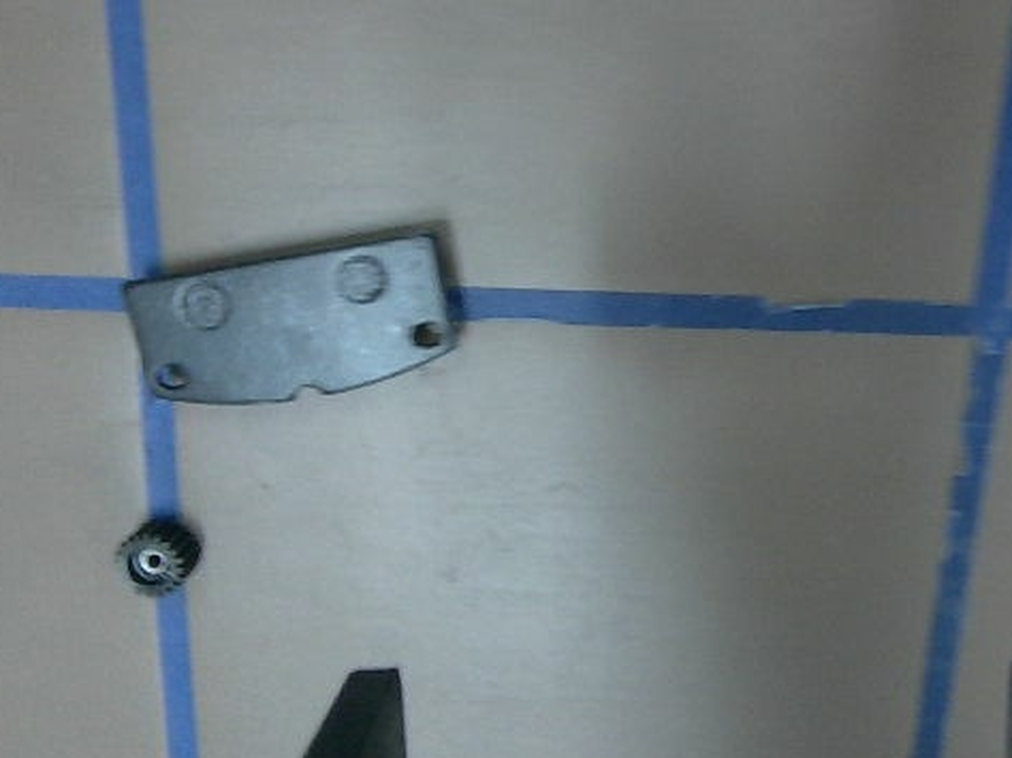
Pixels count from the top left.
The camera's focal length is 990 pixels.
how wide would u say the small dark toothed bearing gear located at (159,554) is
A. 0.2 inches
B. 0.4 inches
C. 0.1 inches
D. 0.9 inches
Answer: D. 0.9 inches
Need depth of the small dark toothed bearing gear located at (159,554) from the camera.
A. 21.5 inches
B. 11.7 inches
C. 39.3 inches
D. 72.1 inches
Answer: B. 11.7 inches
